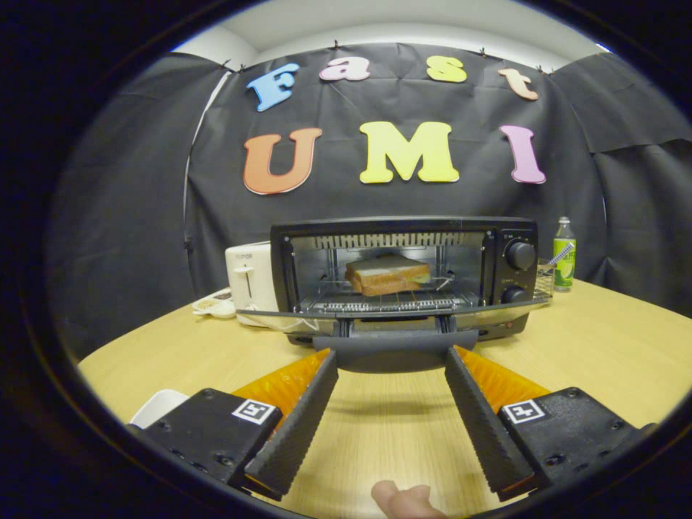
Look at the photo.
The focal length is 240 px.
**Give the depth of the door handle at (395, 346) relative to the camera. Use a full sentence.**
Along the camera's viewing axis, the door handle at (395, 346) is 0.139 m out.

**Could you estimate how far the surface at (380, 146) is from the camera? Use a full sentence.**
The surface at (380, 146) appears at a camera distance of 0.793 m.

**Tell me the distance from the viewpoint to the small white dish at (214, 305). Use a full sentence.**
From the lens, the small white dish at (214, 305) is about 0.470 m away.

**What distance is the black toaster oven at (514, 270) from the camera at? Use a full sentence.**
The black toaster oven at (514, 270) lies at roughly 0.240 m from the camera.

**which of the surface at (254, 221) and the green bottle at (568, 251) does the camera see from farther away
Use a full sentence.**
Of the two, the surface at (254, 221) and the green bottle at (568, 251), the farther is the surface at (254, 221).

